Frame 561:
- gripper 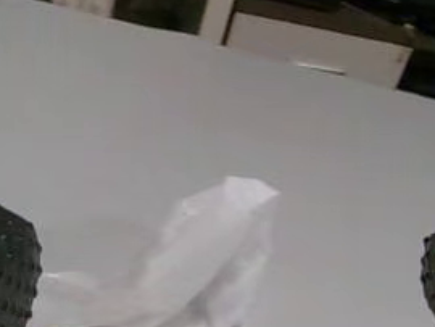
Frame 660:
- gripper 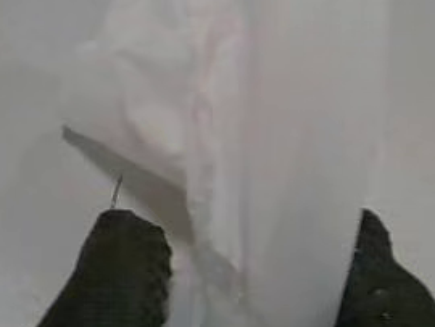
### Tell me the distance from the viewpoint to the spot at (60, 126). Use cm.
12.6 cm.

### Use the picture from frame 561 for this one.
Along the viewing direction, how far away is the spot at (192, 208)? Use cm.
22.7 cm.

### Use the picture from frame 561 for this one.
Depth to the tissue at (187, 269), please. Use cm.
22.4 cm.

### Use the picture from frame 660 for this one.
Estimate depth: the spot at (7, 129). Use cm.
12.9 cm.

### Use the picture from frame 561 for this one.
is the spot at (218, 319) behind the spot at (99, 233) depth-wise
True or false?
False.

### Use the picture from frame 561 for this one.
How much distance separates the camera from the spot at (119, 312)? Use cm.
22.0 cm.

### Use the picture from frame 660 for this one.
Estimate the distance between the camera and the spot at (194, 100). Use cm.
8.4 cm.

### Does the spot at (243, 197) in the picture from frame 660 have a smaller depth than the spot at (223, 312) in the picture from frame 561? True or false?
True.

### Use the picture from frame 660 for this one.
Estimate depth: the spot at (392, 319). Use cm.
6.5 cm.

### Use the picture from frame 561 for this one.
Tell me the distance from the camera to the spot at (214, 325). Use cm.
24.0 cm.

